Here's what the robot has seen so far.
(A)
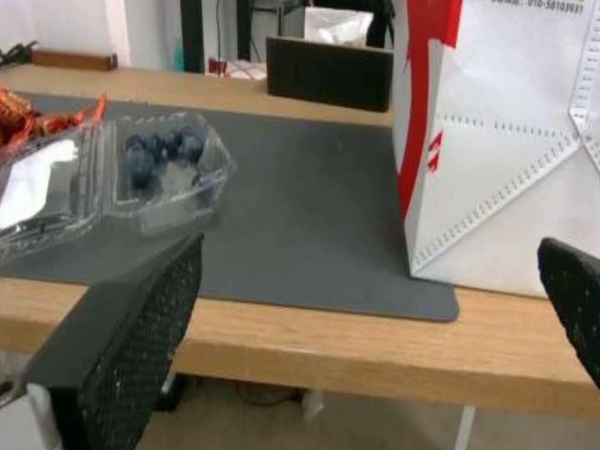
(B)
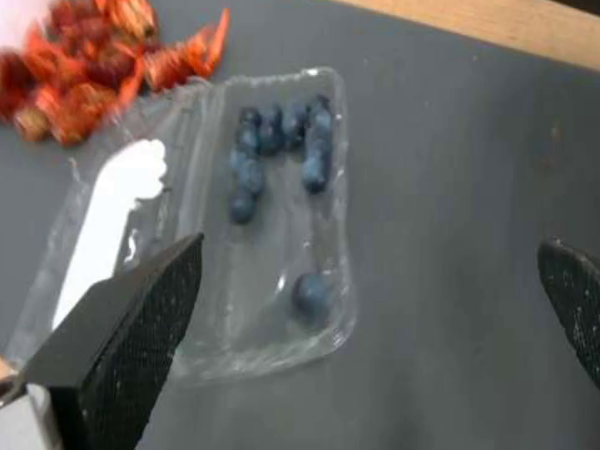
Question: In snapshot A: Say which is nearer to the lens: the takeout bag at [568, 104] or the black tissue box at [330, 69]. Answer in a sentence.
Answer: The takeout bag is closer.

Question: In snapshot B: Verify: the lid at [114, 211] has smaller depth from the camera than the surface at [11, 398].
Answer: No.

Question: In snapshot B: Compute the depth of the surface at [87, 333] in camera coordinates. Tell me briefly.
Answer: Maybe 8.1 centimetres.

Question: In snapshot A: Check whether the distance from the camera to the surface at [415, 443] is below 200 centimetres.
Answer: Yes.

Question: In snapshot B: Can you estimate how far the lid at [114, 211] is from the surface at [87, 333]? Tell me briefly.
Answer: Somewhere around 21.5 centimetres.

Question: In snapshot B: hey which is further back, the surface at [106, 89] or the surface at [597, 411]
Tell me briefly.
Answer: Looks like the surface at [106, 89].

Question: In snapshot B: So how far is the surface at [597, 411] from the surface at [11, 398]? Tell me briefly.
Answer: About 25.1 centimetres, straight-line.

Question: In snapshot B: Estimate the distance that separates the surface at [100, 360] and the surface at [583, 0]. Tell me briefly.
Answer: Best guess: 51.9 centimetres.

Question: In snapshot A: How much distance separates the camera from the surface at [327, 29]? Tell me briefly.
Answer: 73.6 centimetres or so.

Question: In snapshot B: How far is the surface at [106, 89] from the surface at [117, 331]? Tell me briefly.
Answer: Somewhere around 33.6 centimetres.

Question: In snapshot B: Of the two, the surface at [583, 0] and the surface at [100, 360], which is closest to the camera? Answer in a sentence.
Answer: The surface at [100, 360] is in front.

